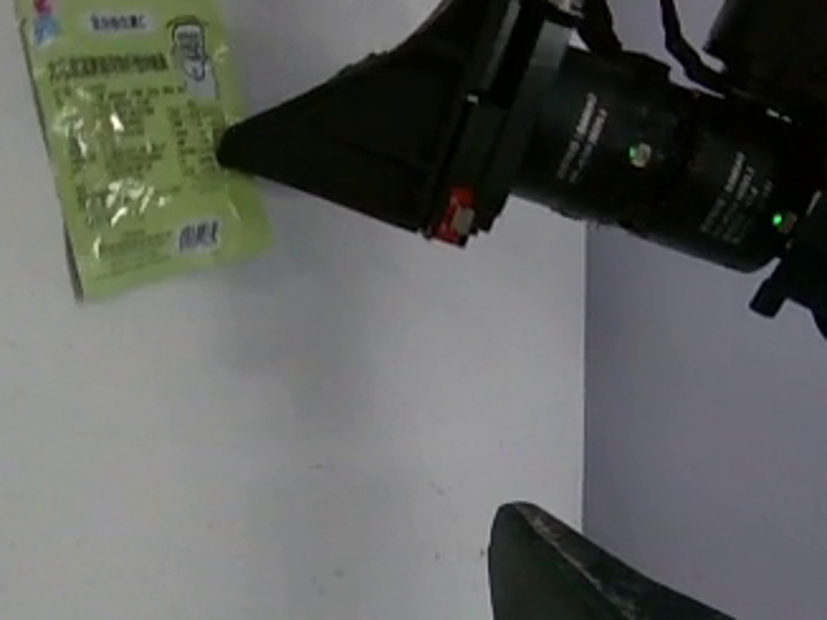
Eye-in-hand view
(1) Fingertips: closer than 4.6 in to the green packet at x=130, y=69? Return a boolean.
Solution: False
